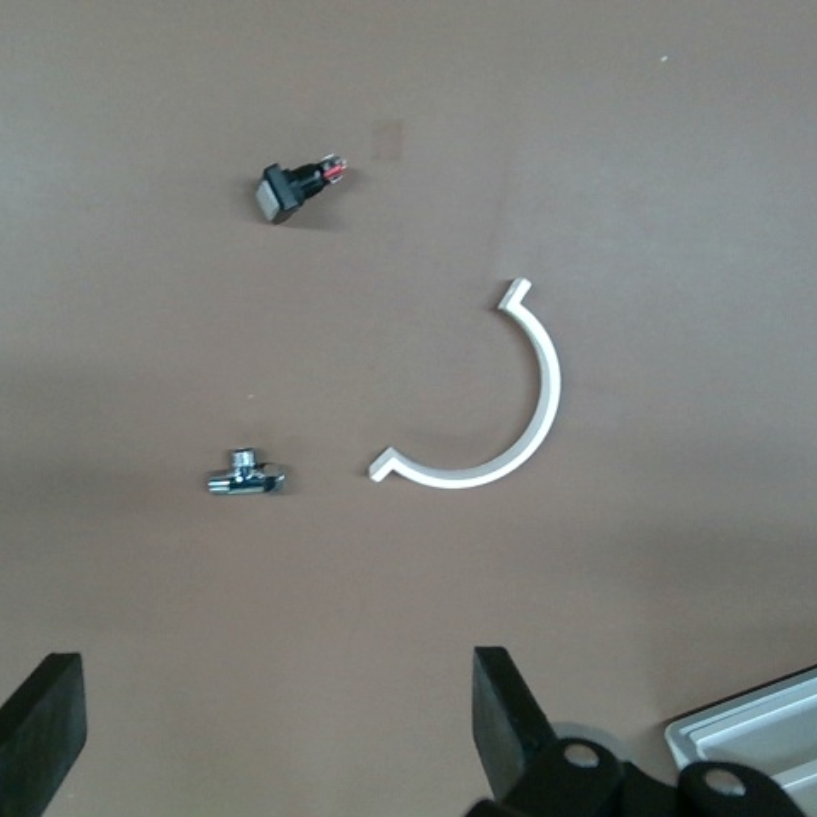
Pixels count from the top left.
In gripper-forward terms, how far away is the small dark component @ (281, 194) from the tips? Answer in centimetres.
The small dark component @ (281, 194): 31.3 cm.
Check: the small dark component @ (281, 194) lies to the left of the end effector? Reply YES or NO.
YES
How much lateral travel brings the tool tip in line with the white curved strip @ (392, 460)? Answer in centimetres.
For the white curved strip @ (392, 460): 6.5 cm right.
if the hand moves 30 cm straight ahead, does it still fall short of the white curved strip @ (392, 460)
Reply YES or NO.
YES
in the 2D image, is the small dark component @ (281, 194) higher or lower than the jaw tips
The small dark component @ (281, 194) is higher in the 2D image.
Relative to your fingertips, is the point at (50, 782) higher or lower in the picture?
The point at (50, 782) is lower in the picture.
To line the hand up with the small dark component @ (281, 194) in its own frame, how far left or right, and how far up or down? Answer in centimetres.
Aligning the claw with the small dark component @ (281, 194) in the gripper's frame takes 1.9 cm left and 19.0 cm up.
